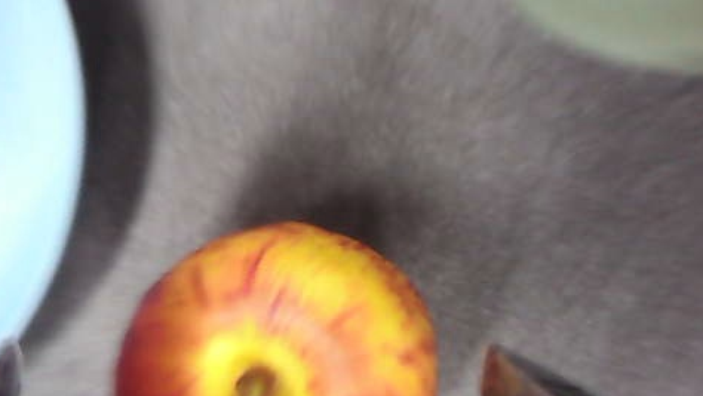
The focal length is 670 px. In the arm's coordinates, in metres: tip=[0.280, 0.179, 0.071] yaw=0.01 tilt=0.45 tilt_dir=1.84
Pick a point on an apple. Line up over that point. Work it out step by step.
Apple: at (276, 389)
Where the gripper would land: (254, 362)
Gap right in the image ≈ 0.005 m
Gap up in the image ≈ -0.004 m
Image right, in the arm's axes = (cos(yaw), sin(yaw)) = (cos(0.01), sin(0.01)) = (1.000, 0.010)
Image up, in the arm's axes = (-sin(yaw), cos(yaw)) = (-0.010, 1.000)
Move = gap right · image right + gap up · image up = 0.005 · (1.000, 0.010) + (-0.004) · (-0.010, 1.000) = (0.005, -0.004) m
Target = tip + move = (0.280, 0.179) + (0.005, -0.004) = (0.285, 0.175) m
Distance to move = √(0.005² + (-0.004)²) = 0.006 m
Lined up to begin with (within 0.02 m)? 0.006 < 0.02, so yes
